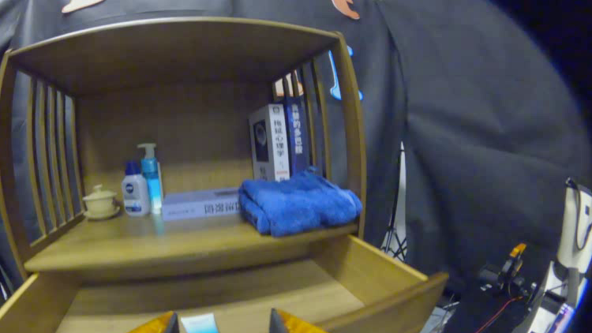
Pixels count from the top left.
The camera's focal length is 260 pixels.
**Distance from camera to the flat box seen at (x=200, y=203) minus distance to point (x=368, y=293): what is it? Measure in centimeters. Roughly is fine. Write numbers in words.**
Thirteen centimetres

**Distance from camera to the folded blue towel seen at (x=298, y=203) minus distance to the small blue packet seen at (x=200, y=330): what is it? Measure in centimeters. Roughly is fine. Write numbers in words.**
Eleven centimetres

**Distance from camera to point (x=134, y=117) minus distance to the pulled-out drawer seen at (x=395, y=310): what is it? Measure in centimeters. Roughly is fine. Write numbers in words.**
Thirty-five centimetres

